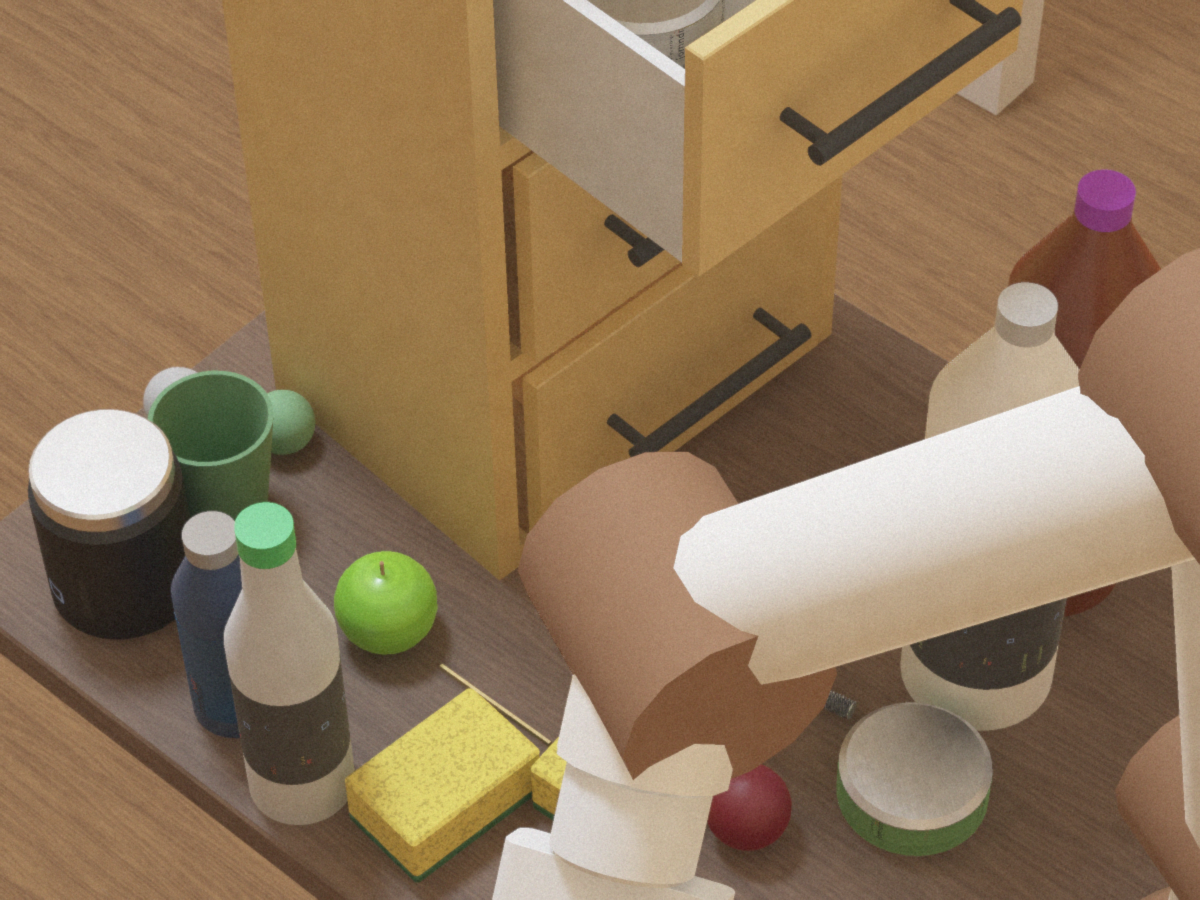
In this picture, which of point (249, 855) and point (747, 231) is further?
point (249, 855)

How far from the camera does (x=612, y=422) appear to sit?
1791mm

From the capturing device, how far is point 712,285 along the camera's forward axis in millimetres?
1791

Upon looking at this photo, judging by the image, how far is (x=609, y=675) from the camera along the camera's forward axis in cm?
135.9

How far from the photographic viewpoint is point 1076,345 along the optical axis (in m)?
1.636

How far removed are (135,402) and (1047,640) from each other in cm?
145.9

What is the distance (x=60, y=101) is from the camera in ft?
10.700

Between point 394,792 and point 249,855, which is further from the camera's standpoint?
point 249,855

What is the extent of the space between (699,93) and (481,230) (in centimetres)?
22.0

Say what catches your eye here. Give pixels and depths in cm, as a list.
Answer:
- cup [218, 433]: 186.4 cm
- ball [290, 421]: 187.2 cm

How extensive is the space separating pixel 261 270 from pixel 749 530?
1.934 ft

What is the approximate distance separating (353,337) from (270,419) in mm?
69

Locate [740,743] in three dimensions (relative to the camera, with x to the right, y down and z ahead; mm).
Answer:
(64, 133, 1396)

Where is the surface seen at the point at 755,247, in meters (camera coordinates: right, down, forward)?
(0.091, -0.118, 1.801)

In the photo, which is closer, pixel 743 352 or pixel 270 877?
pixel 743 352

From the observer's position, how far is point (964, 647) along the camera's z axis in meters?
1.706

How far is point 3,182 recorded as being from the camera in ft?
10.449

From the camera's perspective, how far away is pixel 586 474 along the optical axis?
1813 millimetres
